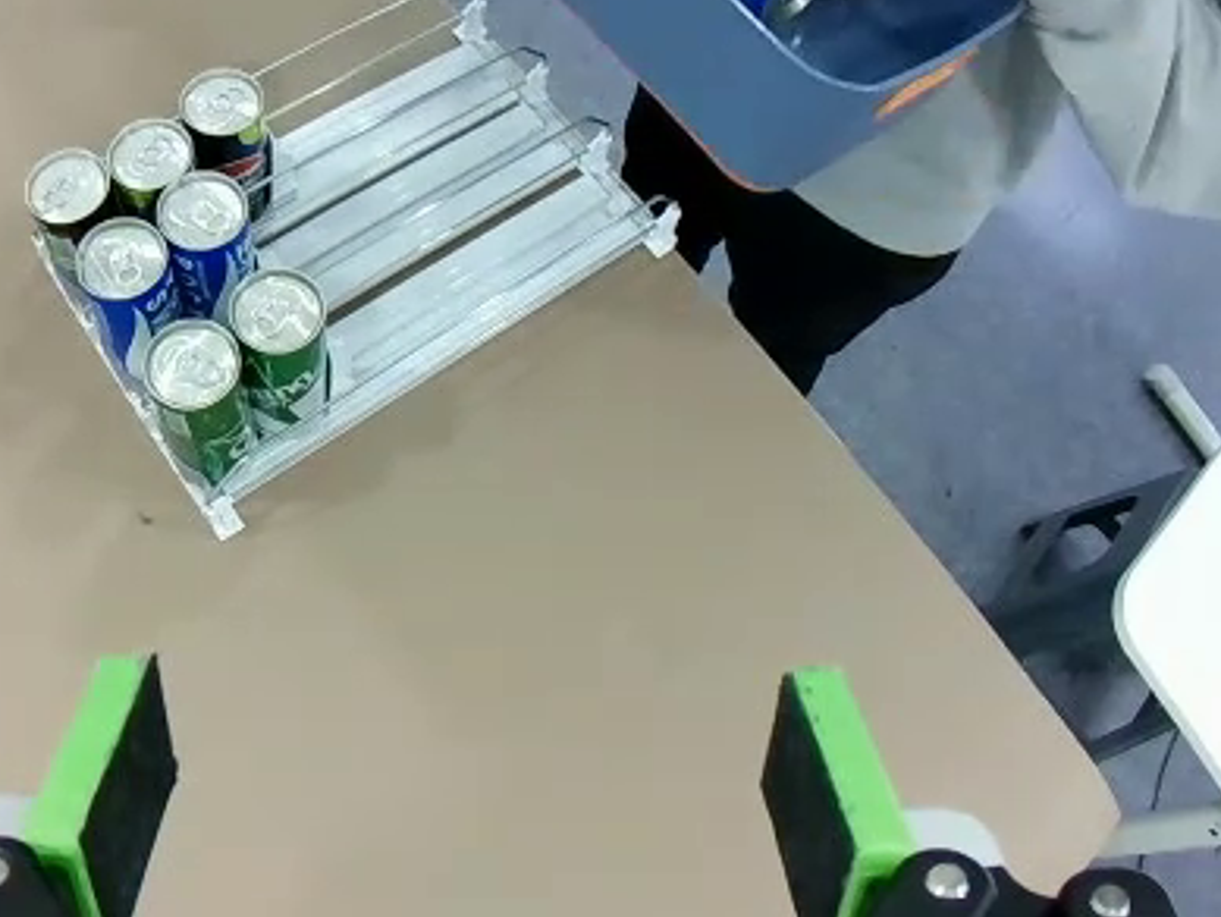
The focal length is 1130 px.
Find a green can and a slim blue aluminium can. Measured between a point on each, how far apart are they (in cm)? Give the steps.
Green can: pixel (189, 362), depth ≈ 58.0 cm
Slim blue aluminium can: pixel (120, 259), depth ≈ 59.8 cm
Difference in the image plane ≈ 7.2 cm
Depth difference = 59.8 − 58.0 = 1.8 cm
Total distance = √(difference in the image plane² + depth difference²) = √(7.2² + 1.8²) = 7.4 cm
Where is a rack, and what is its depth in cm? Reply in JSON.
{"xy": [441, 202], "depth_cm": 79.0}
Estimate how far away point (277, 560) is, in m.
0.684
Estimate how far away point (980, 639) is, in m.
0.695
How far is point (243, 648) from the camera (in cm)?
66.1
